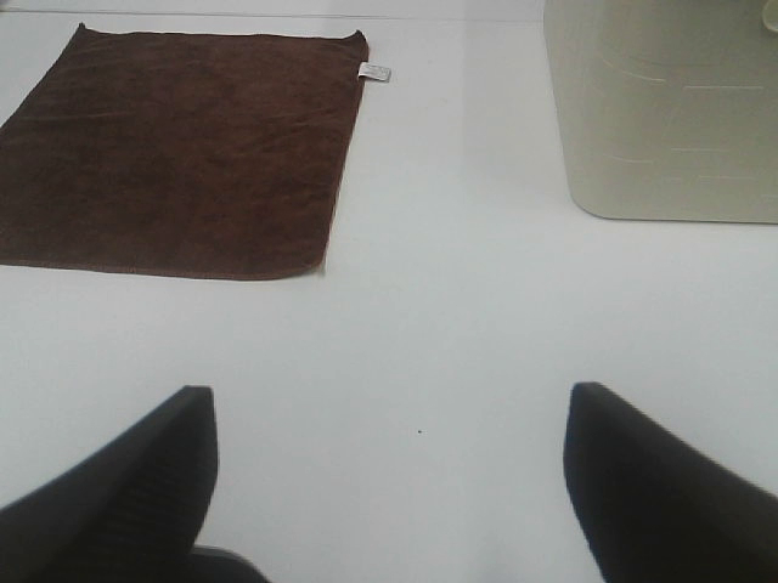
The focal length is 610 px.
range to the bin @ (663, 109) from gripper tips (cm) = 34.1
